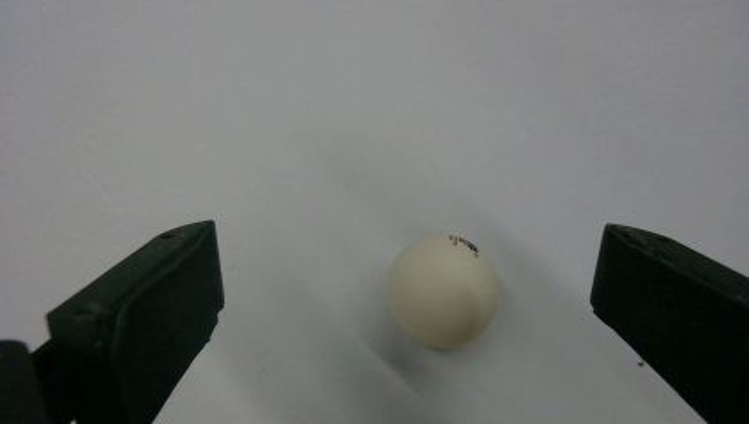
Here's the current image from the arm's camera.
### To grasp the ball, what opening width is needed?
Around 39 millimeters.

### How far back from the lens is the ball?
Around 126 millimeters.

